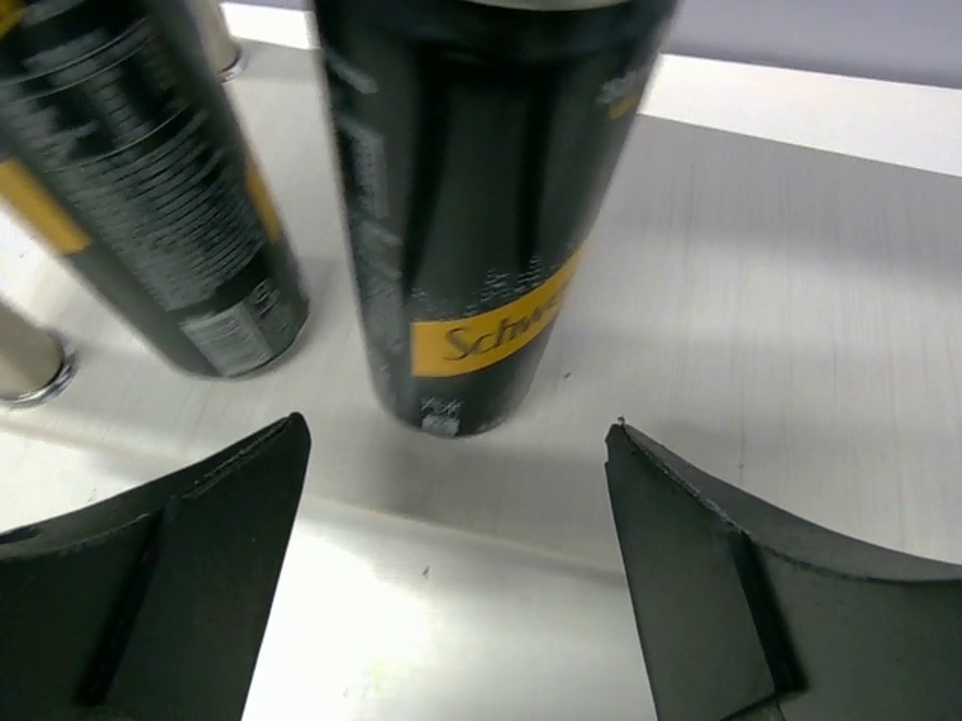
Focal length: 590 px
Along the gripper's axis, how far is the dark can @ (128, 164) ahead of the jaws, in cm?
2.3 centimetres

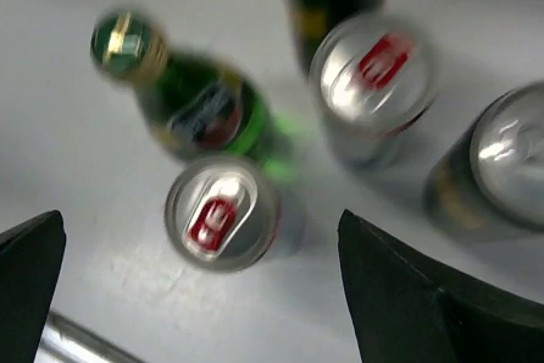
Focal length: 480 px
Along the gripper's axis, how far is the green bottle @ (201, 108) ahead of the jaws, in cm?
8.3 centimetres

